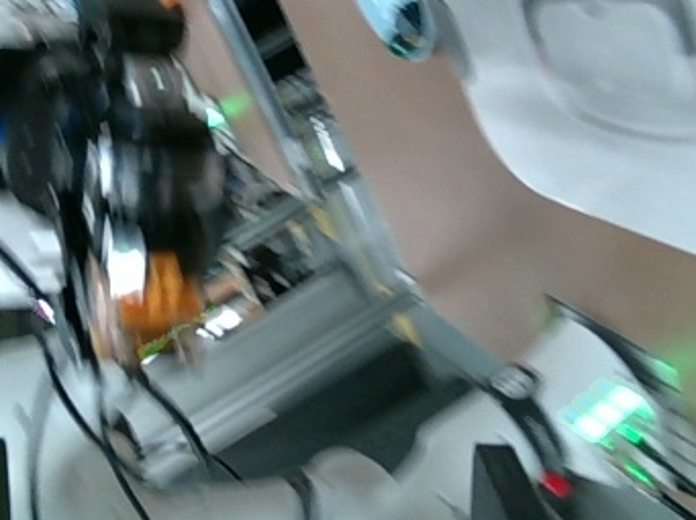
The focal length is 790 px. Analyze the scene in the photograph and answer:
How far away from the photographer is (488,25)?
0.456m

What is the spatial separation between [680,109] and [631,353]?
60.3 centimetres

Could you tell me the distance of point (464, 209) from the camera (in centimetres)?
112.8

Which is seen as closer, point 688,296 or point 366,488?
point 688,296

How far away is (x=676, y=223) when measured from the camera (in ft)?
1.340

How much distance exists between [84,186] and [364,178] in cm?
122.2

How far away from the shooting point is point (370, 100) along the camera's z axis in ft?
4.012

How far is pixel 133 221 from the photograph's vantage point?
29.8 cm

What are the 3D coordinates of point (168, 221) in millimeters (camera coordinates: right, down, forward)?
(-69, -15, 300)

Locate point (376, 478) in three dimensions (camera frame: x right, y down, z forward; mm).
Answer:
(29, 231, 873)

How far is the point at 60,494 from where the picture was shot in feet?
1.708

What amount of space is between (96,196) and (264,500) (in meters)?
0.538

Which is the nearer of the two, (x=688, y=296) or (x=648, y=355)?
(x=688, y=296)

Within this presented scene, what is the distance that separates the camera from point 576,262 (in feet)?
2.977

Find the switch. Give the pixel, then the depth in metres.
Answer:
[154, 286], 0.307 metres

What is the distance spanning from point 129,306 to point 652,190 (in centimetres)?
26.7

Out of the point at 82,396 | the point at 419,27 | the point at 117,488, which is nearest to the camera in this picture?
the point at 82,396

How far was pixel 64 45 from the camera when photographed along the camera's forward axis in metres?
0.316
